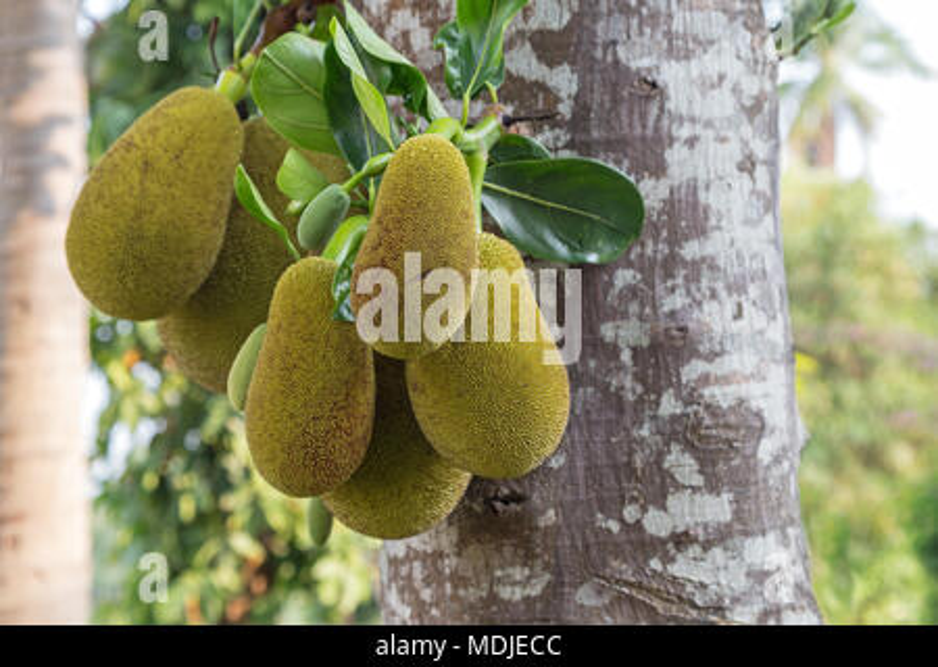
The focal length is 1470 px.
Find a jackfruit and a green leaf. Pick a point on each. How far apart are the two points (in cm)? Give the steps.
Jackfruit: pixel (238, 272), depth ≈ 216.0 cm
Green leaf: pixel (565, 209), depth ≈ 196.5 cm
Offset across the image ≈ 47.3 cm
Depth offset = 216.0 − 196.5 = 19.5 cm
Total distance = √(offset across the image² + depth offset²) = √(47.3² + 19.5²) = 51.2 cm
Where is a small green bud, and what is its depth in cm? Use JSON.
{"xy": [244, 367], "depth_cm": 190.6}
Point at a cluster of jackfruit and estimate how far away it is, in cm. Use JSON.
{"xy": [292, 334], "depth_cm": 180.8}
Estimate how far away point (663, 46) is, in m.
2.140
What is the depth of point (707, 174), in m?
2.128
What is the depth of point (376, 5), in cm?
226.6
